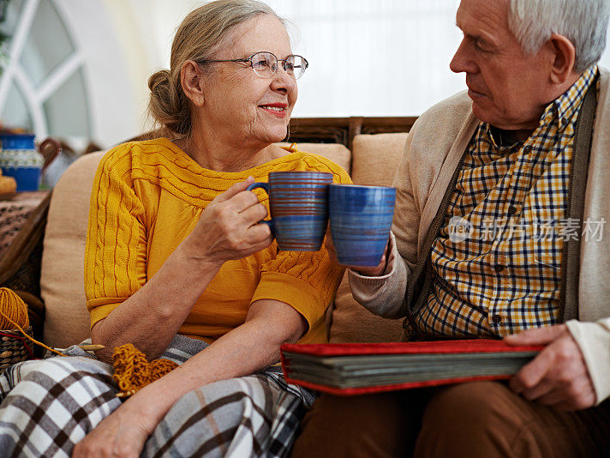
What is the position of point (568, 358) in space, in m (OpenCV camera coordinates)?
(0.37, 0.18, 0.85)

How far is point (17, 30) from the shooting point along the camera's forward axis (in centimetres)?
511

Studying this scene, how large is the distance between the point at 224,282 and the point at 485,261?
0.53 meters

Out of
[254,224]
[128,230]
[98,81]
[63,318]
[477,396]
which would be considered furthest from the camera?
[98,81]

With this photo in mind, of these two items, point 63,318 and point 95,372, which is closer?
point 95,372

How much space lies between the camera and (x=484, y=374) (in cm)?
87

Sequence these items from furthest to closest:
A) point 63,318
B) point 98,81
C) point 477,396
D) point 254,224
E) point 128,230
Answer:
1. point 98,81
2. point 63,318
3. point 128,230
4. point 254,224
5. point 477,396

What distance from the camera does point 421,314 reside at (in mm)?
1231

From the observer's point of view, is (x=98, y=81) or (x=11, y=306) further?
(x=98, y=81)

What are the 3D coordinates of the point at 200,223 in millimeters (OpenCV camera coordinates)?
(-182, -10, 1032)

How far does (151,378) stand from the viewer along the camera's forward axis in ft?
3.55

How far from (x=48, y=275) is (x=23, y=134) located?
0.78m

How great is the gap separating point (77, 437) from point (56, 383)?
93 millimetres

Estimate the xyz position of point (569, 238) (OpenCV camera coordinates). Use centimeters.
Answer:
(46, 2, 104)

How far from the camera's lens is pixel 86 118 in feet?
16.6

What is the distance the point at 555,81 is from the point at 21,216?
62.9 inches

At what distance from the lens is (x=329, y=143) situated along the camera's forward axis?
181 cm

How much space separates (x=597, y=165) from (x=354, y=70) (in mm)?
3237

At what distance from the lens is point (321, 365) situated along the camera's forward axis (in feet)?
2.80

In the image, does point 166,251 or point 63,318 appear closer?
point 166,251

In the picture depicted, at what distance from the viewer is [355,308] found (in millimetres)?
1582

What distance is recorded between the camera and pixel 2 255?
1.82m

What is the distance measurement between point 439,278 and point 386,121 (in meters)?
0.72
